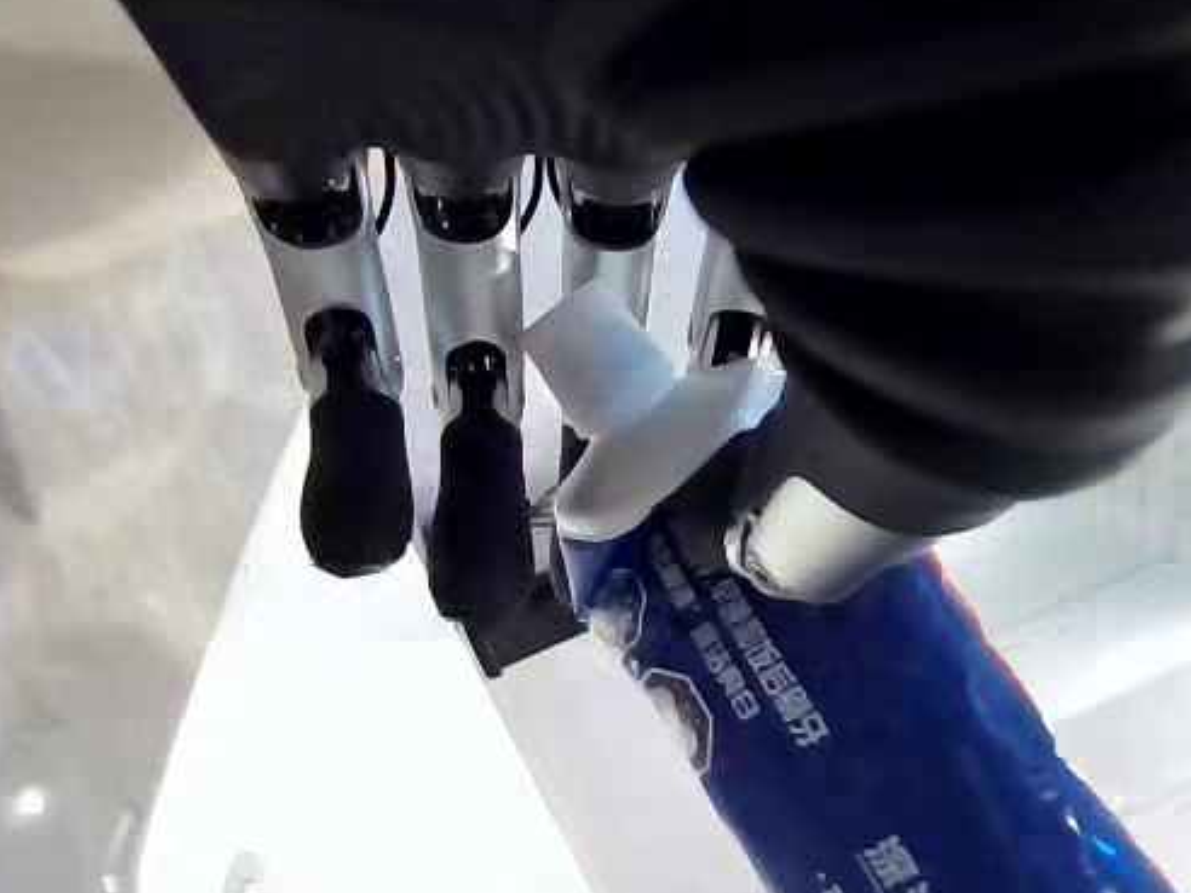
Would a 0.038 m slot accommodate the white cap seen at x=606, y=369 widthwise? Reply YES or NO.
YES
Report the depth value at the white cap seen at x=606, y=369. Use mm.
113 mm
